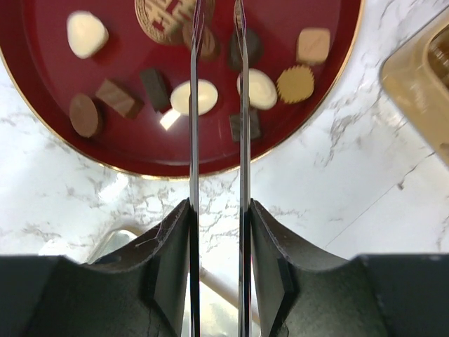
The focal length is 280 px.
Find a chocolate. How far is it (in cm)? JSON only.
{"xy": [113, 94], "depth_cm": 23.3}
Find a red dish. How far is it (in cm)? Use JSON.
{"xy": [47, 73], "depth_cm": 25.0}
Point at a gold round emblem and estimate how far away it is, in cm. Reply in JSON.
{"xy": [161, 17], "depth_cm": 23.7}
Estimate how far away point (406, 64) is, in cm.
19.2
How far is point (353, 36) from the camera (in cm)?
20.5
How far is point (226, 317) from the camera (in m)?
0.267
